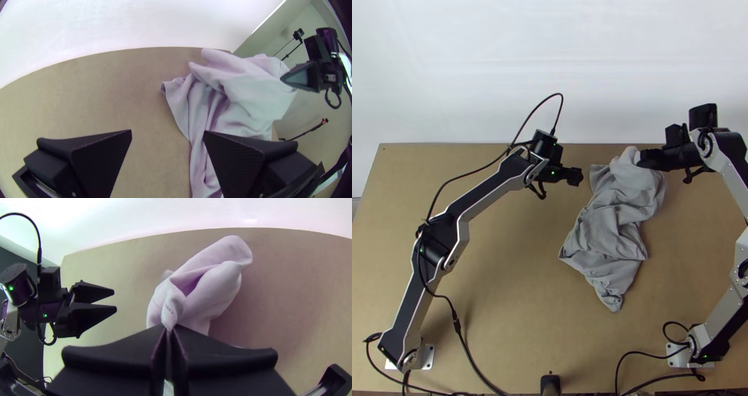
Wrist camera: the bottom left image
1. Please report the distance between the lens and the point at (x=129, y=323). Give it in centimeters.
Looks like 33.4 cm.
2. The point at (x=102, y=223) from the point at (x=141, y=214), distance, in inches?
5.8 in
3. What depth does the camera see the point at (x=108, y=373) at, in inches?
Maybe 1.5 in.
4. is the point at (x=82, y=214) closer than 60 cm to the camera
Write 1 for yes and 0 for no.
1
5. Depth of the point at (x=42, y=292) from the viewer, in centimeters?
I'd estimate 19.4 cm.
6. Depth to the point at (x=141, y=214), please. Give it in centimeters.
Looks like 33.6 cm.
